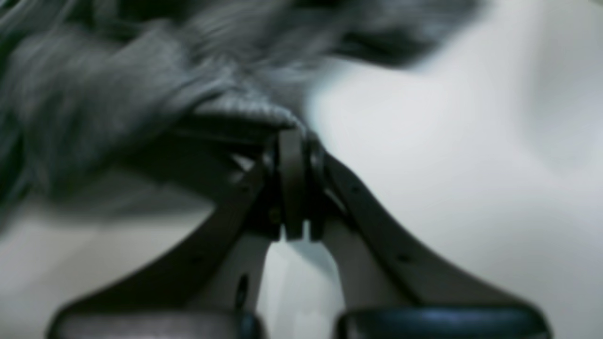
Which of the spot at pixel (59, 271) and the spot at pixel (449, 51) is at the front, depth-wise?
A: the spot at pixel (449, 51) B: the spot at pixel (59, 271)
B
How far is the spot at pixel (546, 71) from where the picture was taken?
A: 563 millimeters B: 314 millimeters C: 176 millimeters
C
how far away is the spot at pixel (419, 137) from the camera in this shot
A: 544 millimeters B: 246 millimeters C: 366 millimeters D: 165 millimeters
D
How far is the spot at pixel (431, 204) to the spot at pixel (489, 158)?
A: 29 millimeters B: 50 millimeters
B
Can you tell how far the spot at pixel (489, 158) is from the camera?
A: 275 millimeters B: 165 millimeters
B
Determine whether the spot at pixel (431, 204) is located at a distance greater than 270 millimeters from the camera.
A: Yes B: No
B
